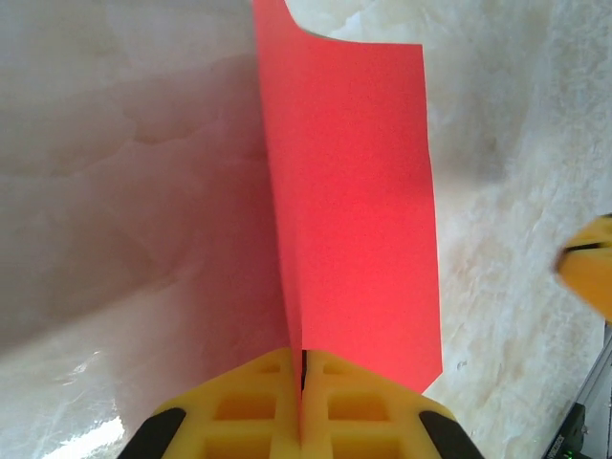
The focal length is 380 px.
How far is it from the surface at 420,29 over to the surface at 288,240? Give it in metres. I get 0.133 metres.
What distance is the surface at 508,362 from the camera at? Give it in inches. The depth is 12.6 inches.
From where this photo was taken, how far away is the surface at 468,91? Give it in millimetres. I'd say 228 millimetres.
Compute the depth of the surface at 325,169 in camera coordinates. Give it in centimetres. Roughly 15.8 centimetres.
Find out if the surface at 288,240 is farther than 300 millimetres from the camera Nope
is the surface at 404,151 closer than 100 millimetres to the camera Nope
